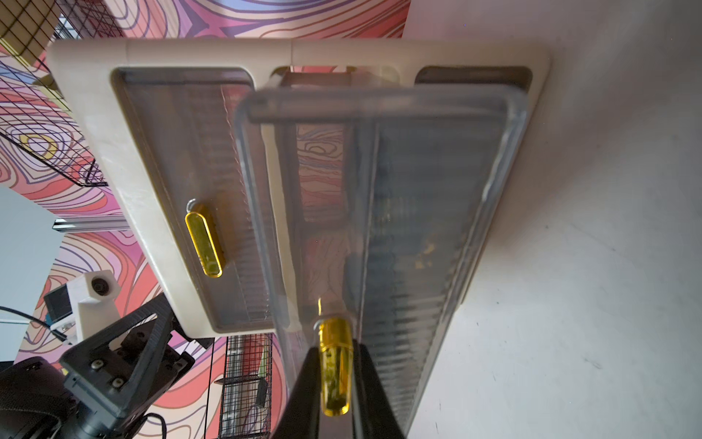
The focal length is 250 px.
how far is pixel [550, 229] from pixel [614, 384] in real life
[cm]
7.5 cm.
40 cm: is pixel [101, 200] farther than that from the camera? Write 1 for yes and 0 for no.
1
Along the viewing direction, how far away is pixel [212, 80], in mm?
121 mm.
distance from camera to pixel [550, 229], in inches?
5.8 in.
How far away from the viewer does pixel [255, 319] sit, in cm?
20.6 cm.
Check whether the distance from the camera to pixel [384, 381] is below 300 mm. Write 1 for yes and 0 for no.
1
